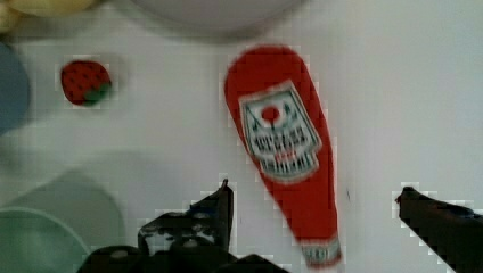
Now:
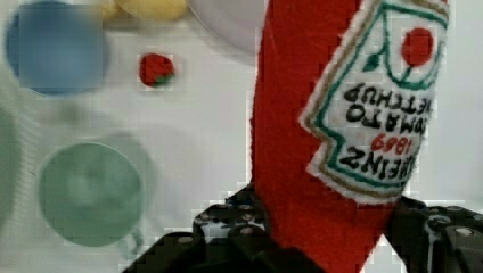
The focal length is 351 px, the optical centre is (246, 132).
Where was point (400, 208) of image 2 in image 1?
on the gripper
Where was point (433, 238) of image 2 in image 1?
on the gripper
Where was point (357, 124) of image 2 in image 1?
moved
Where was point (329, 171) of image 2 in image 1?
moved
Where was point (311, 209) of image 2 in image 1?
moved
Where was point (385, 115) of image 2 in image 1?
moved
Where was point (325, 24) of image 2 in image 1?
moved
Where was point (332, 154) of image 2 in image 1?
moved
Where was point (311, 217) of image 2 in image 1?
moved
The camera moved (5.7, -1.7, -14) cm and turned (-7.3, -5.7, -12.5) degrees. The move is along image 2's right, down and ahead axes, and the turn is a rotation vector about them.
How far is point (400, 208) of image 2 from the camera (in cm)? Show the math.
In image 1: it moves with the camera, so can't triangulate
Estimated depth ~ 13.6 cm
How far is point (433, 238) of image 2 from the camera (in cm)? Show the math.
In image 1: it moves with the camera, so can't triangulate
Estimated depth ~ 11.5 cm
